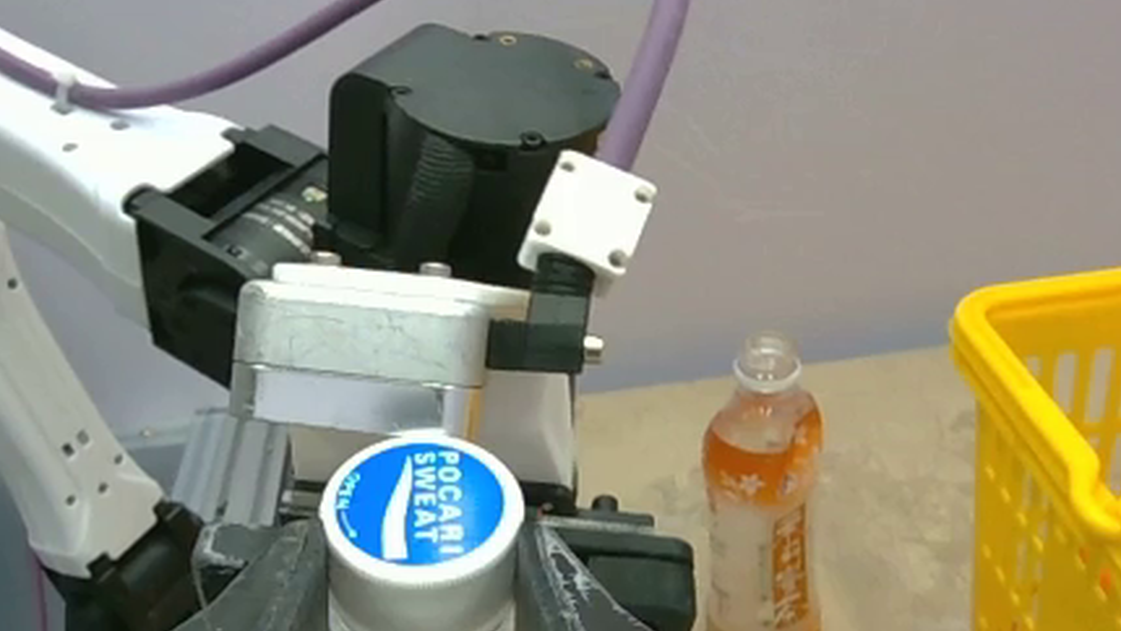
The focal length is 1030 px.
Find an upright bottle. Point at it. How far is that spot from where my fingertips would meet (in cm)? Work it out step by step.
Where the fingertips would meet: at (422, 541), depth ≈ 14.9 cm
Upright bottle: at (765, 520), depth ≈ 50.8 cm
Forward = object depth - fingertip depth = 50.8 - 14.9 = 35.9 cm
Right of the fingertips ≈ 16.6 cm
Down from the fingertips ≈ 3.3 cm
Straight-line distance = √(forward² + right² + down²) = √(35.9² + 16.6² + 3.3²) = 39.7 cm
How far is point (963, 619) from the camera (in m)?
0.60
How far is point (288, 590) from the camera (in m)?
0.11
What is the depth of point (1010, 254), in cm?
78.9
